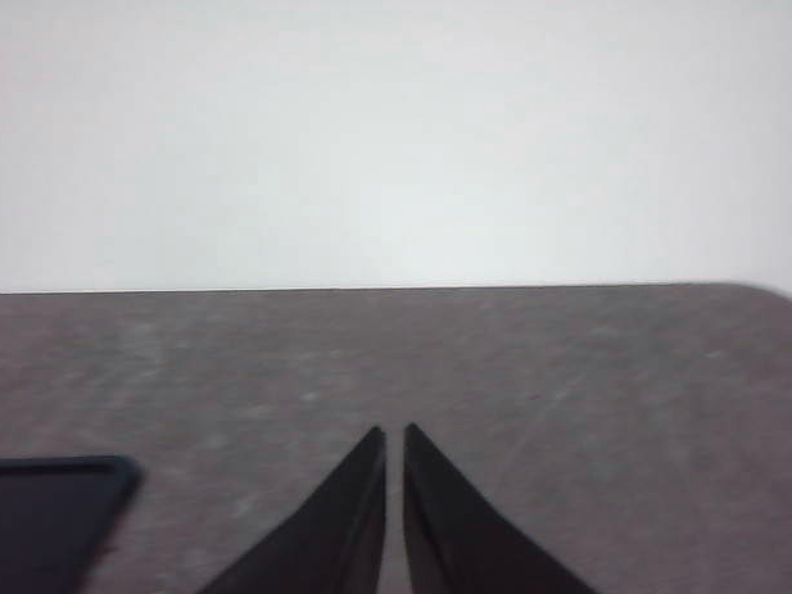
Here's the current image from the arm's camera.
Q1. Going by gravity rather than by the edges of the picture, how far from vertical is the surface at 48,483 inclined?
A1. 89°

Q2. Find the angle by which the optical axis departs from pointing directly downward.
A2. 70°

